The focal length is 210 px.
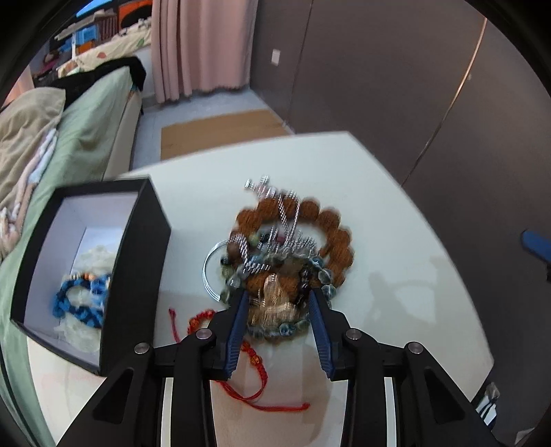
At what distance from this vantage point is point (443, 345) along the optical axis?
125 mm

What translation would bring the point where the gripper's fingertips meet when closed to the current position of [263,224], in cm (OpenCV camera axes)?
(-1.0, -4.6, 3.0)

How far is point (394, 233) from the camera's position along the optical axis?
0.180 meters

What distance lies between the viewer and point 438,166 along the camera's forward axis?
40.7 cm

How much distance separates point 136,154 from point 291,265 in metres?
1.115

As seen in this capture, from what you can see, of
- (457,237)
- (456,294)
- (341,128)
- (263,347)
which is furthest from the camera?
(341,128)

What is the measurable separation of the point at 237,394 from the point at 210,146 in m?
1.010

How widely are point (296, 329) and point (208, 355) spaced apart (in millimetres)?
67

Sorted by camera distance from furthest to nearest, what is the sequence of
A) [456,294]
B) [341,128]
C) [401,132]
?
[341,128]
[401,132]
[456,294]

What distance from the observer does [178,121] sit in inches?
40.20

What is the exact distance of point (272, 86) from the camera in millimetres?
1048

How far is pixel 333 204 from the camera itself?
0.190 meters

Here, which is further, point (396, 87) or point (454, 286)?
point (396, 87)

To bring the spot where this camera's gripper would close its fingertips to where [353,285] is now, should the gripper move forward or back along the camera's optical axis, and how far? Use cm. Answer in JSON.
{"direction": "forward", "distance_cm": 2.0}

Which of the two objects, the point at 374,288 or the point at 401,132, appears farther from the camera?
the point at 401,132

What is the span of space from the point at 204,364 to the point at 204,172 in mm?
178

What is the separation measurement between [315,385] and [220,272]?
10.1cm

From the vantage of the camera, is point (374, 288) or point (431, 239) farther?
point (431, 239)

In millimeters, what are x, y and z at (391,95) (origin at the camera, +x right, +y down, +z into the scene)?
(334, -422, 449)

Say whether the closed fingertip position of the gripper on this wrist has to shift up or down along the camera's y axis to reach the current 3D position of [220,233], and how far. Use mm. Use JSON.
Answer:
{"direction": "up", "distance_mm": 39}

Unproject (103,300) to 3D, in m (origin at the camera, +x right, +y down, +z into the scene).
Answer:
(-0.111, 0.039, 0.097)

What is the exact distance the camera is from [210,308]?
0.429ft

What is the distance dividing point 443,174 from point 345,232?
0.475 meters

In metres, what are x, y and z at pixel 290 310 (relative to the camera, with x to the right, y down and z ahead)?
(0.008, 0.041, 0.115)

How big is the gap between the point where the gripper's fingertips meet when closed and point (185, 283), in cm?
6.4

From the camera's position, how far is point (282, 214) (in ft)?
0.525

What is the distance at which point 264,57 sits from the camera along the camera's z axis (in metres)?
0.986
